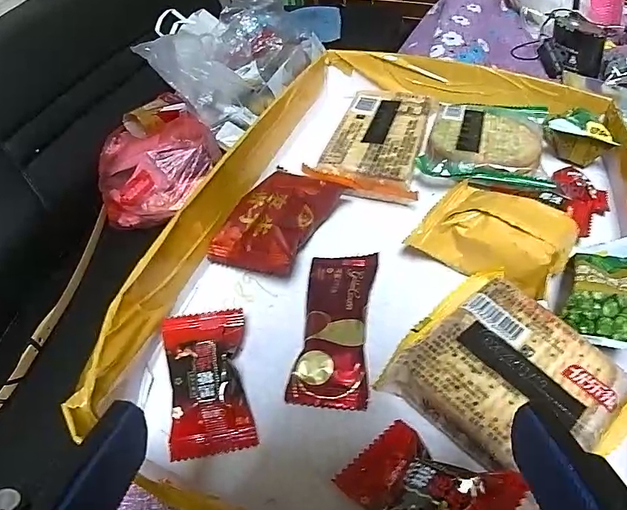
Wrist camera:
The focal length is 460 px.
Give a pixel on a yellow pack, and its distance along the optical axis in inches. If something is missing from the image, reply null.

<496, 236>, 8 in

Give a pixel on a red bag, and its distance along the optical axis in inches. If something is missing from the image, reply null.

<154, 161>, 30 in

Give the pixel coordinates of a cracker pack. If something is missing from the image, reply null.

<511, 377>

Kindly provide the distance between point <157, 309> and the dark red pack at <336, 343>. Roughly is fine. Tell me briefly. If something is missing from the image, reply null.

Roughly 3 in in a straight line.

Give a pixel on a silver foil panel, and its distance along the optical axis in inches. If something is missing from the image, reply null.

null

